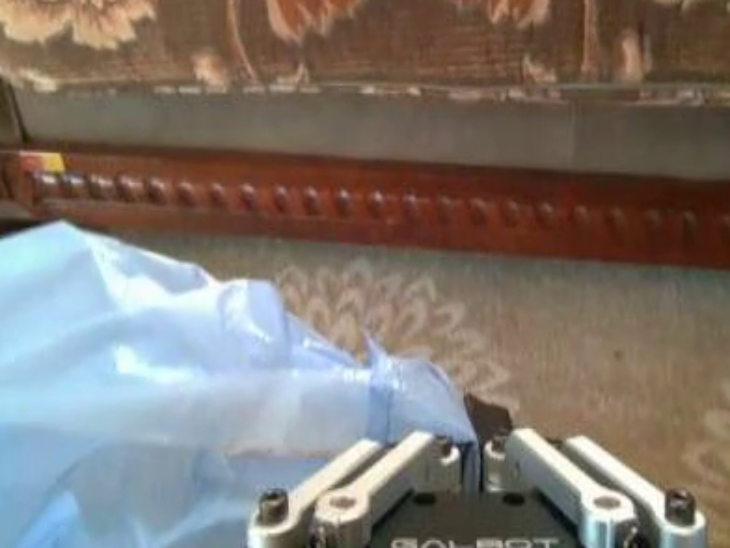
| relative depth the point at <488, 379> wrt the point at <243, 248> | -19.1 cm |
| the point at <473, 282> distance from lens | 80.9 cm |
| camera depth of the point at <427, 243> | 72.9 cm |
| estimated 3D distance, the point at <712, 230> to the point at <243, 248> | 61.7 cm |
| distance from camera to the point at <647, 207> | 65.6 cm |
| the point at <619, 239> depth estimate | 67.6 cm |
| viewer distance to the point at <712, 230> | 65.1 cm |
